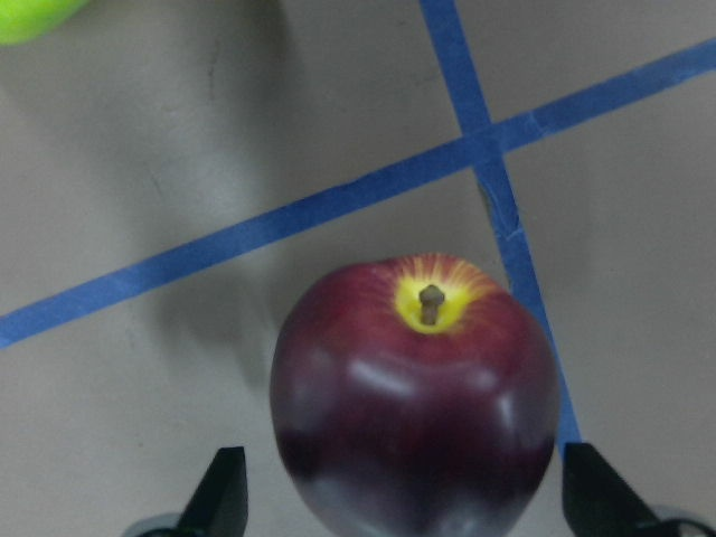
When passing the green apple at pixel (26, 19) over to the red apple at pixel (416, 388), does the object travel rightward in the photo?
Yes.
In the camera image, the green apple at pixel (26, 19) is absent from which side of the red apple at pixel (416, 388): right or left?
Right.
